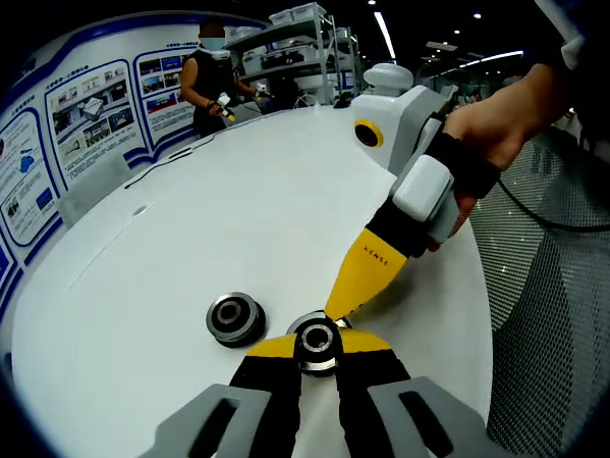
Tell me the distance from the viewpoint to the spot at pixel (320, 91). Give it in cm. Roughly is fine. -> From the viewpoint of this photo, the spot at pixel (320, 91) is 214 cm away.
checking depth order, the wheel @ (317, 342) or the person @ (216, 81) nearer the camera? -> Of the person @ (216, 81) and the wheel @ (317, 342), the one nearer the lens is the wheel.
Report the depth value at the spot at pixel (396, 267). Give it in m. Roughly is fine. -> The range from the camera to the spot at pixel (396, 267) is 0.10 m.
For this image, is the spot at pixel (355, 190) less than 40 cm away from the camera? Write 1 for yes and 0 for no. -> 1
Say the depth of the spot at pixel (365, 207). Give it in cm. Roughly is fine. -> The distance between the lens and the spot at pixel (365, 207) is 26 cm.
